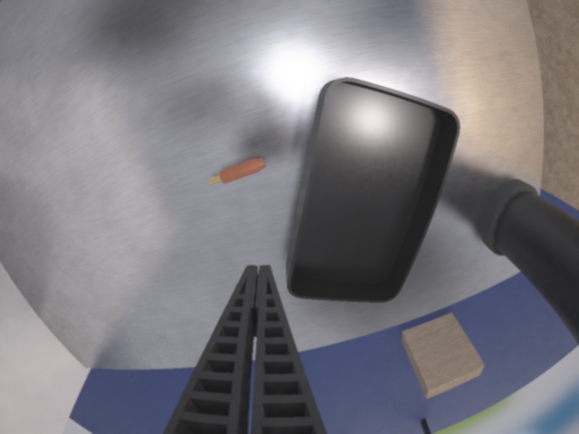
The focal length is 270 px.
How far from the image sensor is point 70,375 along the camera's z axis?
302 millimetres

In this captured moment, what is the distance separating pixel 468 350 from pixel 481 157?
1440 millimetres

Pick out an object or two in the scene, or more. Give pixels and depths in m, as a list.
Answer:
- plug (239,171): 0.200 m
- tray (367,191): 0.220 m

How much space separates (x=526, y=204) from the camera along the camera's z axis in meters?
0.193

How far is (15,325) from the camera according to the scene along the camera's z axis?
23.6 cm

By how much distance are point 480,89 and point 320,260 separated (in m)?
0.224

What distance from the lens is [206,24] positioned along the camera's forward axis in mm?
159

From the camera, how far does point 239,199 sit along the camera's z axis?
0.221 meters

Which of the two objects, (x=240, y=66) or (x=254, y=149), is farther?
(x=254, y=149)

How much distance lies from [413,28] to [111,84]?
0.820 feet

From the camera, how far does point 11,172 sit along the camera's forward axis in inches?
7.43

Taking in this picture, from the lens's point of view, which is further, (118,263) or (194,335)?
(194,335)

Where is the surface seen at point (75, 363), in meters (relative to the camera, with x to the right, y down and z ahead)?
(-0.385, 0.263, 0.327)

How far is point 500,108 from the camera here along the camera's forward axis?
0.191m

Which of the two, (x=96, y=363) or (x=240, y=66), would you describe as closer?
(x=240, y=66)

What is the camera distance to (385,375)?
165.0cm

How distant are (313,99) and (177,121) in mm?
106

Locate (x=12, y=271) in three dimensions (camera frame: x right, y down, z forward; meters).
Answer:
(-0.420, 0.083, 0.248)
